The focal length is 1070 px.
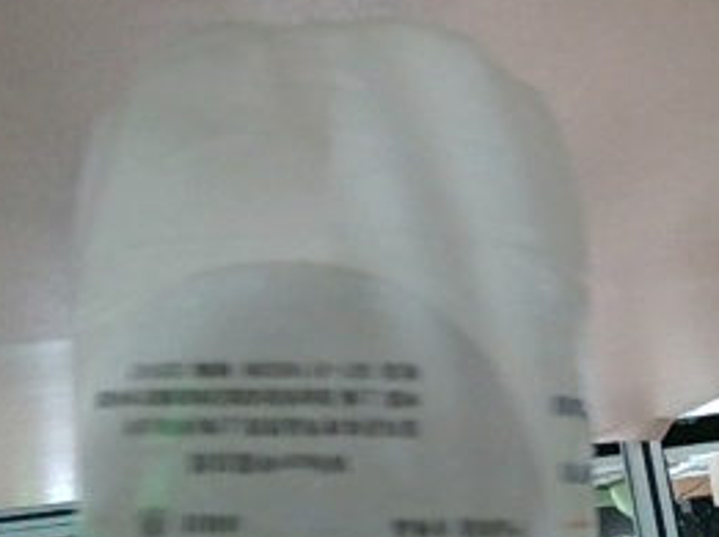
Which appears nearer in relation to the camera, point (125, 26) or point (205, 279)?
point (205, 279)

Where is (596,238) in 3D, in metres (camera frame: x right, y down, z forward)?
(0.101, -0.013, 0.450)

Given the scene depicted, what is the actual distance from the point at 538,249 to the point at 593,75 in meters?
0.17

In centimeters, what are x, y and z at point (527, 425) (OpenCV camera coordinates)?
(2.1, 1.9, 13.0)

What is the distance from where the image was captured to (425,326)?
12.8 centimetres

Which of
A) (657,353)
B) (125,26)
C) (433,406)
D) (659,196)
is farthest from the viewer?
(657,353)

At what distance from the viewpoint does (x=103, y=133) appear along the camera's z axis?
0.483 ft

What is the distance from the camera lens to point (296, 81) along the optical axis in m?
0.14

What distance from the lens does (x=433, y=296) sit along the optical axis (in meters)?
0.13

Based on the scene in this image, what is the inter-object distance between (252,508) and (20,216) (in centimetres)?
25.3

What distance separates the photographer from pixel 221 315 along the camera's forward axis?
0.13 meters

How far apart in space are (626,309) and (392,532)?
1.675 feet

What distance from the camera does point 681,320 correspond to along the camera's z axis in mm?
657

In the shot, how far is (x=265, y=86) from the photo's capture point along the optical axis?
139 mm

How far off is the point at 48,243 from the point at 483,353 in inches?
10.93

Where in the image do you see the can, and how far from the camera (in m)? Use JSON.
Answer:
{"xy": [326, 469], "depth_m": 0.121}

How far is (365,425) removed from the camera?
0.404 ft

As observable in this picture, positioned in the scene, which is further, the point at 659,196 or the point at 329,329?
the point at 659,196
